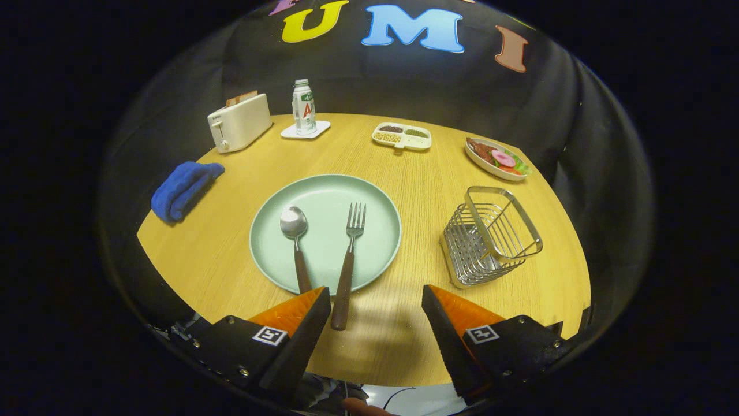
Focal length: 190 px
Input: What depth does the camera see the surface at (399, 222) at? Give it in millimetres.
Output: 242 millimetres
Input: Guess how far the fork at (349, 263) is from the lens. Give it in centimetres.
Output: 19.8 centimetres
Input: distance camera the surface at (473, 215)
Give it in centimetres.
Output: 16.9 centimetres
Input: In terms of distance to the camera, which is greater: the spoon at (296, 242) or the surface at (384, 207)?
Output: the surface at (384, 207)
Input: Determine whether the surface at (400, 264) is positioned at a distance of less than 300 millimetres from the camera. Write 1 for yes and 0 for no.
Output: 1
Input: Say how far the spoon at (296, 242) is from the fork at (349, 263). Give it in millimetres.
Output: 82 millimetres
